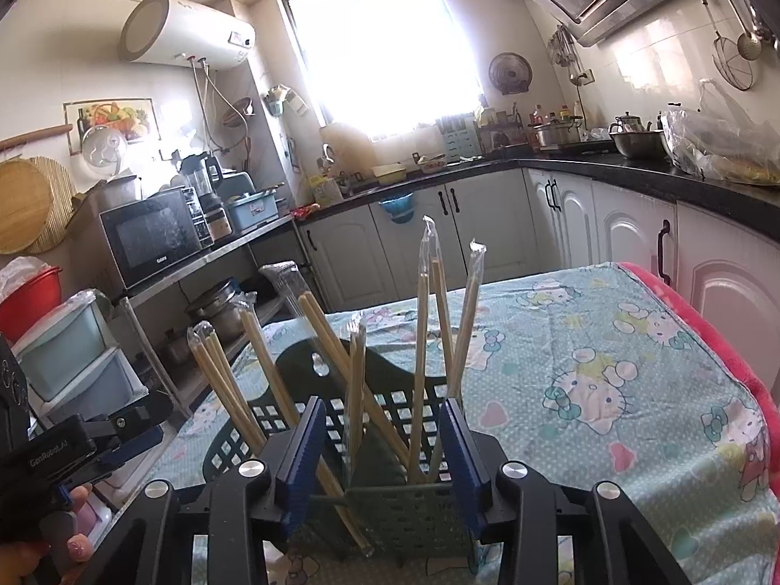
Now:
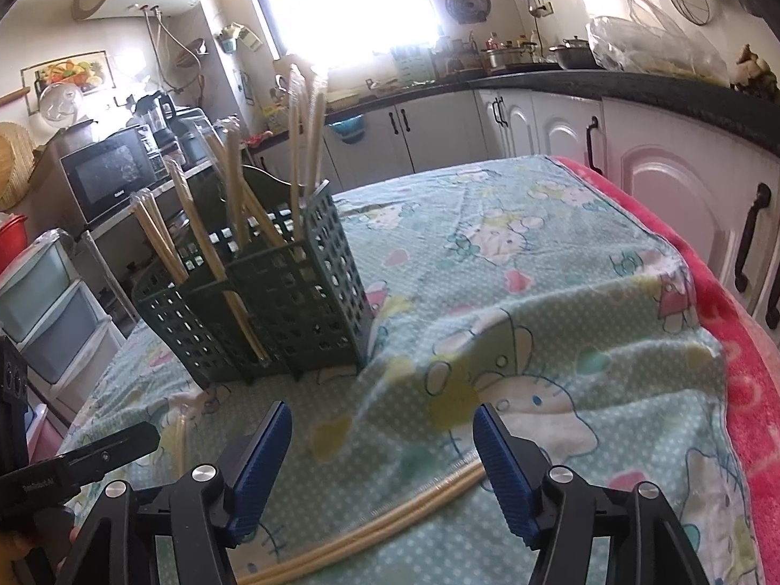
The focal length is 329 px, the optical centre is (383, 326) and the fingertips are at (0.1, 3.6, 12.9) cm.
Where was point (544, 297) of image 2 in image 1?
[651, 487]
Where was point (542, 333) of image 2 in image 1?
[646, 524]
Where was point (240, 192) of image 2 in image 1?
[359, 397]
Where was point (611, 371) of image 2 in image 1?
[698, 554]
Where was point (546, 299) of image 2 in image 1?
[655, 493]
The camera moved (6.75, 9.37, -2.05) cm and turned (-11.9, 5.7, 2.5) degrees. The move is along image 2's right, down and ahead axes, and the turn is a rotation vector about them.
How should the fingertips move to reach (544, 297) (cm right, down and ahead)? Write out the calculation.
In image 1: (651, 487)
Lens distortion: too large to triangulate
Estimated depth ~ 20.8 cm
Right of the camera ~ 11.2 cm
Down from the camera ~ -2.0 cm
From the fingertips = (right, down, depth) - fingertips = (11.2, -2.0, 20.8) - (0.1, 3.6, 12.9) = (11.1, -5.6, 7.9) cm
If I closed now, would that point be between the fingertips? no
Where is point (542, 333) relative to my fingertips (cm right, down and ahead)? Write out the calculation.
In image 1: (646, 524)
Lens distortion: too large to triangulate
Estimated depth ~ 20.3 cm
Right of the camera ~ 10.7 cm
Down from the camera ~ 0.5 cm
From the fingertips = (right, down, depth) - fingertips = (10.7, 0.5, 20.3) - (0.1, 3.6, 12.9) = (10.6, -3.1, 7.4) cm
If I closed now, would that point be between the fingertips? no
